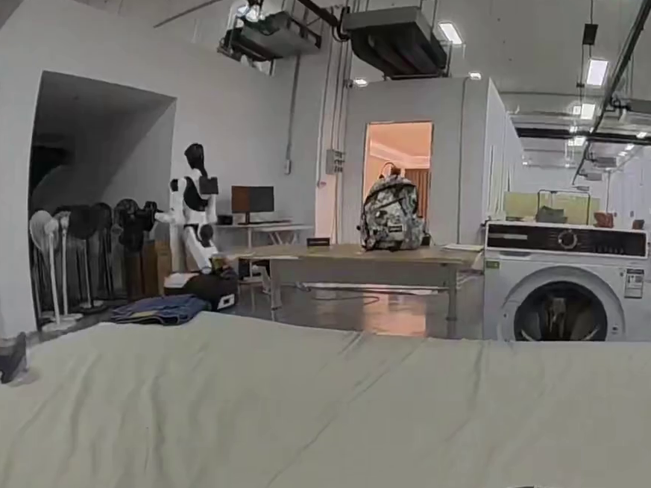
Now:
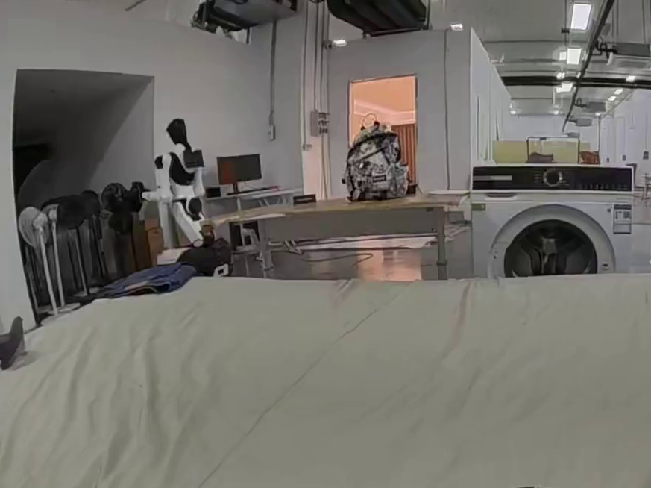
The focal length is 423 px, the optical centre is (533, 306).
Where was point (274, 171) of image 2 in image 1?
[287, 205]
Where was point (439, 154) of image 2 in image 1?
[451, 201]
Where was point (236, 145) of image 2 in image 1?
[251, 176]
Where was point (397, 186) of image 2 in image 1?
[412, 237]
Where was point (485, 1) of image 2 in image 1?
[504, 51]
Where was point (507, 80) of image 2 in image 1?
[521, 132]
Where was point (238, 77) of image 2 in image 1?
[259, 108]
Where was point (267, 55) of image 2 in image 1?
[288, 89]
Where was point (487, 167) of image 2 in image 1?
[502, 225]
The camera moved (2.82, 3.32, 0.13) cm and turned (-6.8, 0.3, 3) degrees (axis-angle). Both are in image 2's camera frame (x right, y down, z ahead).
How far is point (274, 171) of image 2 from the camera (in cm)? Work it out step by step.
Match in image 1: (287, 205)
Lens distortion: too large to triangulate
Depth ≈ 525.2 cm
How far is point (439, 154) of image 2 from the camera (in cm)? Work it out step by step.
Match in image 1: (451, 201)
Lens distortion: too large to triangulate
Depth ≈ 599.5 cm
